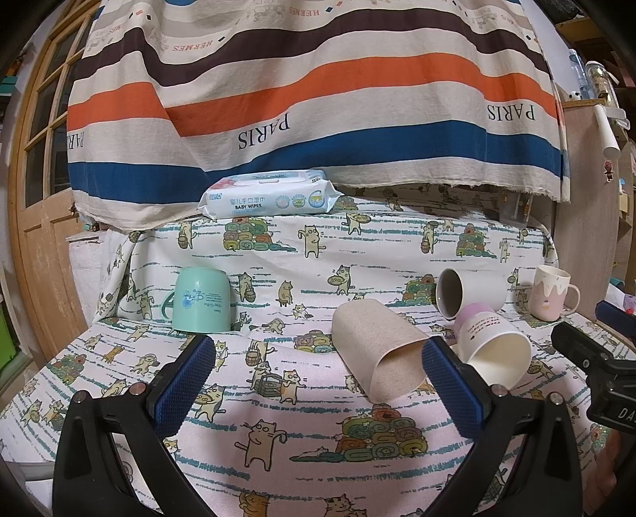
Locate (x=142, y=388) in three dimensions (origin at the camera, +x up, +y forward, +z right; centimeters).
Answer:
(-4.2, 6.0, -6.0)

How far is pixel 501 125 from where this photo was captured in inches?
13.31

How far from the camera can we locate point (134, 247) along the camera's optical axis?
32.1 cm

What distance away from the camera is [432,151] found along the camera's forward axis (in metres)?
0.351

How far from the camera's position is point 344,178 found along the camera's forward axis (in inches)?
17.15

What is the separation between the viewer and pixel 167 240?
1.136ft

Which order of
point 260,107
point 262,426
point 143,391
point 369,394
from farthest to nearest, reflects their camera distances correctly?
point 260,107 > point 369,394 > point 262,426 > point 143,391

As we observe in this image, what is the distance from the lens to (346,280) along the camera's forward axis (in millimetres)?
400

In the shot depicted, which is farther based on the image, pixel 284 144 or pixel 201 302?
pixel 284 144

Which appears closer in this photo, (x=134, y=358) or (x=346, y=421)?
(x=346, y=421)

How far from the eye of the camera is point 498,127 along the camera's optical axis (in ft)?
1.130

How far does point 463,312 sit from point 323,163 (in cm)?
33.7

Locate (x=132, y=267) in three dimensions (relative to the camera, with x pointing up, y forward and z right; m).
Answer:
(-0.003, 0.323, -0.308)

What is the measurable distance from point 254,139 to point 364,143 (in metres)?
0.206

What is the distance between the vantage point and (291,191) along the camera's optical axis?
13.65 inches

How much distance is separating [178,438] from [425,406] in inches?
9.04

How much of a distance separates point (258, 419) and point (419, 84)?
52.9 centimetres

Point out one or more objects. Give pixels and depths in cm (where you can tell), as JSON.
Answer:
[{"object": "baby wipes pack", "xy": [271, 199], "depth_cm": 34.6}, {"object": "beige cup", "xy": [378, 359], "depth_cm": 18.4}, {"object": "pink-and-cream mug", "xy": [551, 293]}, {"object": "mint-green mug", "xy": [200, 300], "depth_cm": 30.0}, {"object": "plain white cup", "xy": [470, 293], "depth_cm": 31.5}, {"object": "striped cloth", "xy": [318, 100], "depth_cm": 36.0}]
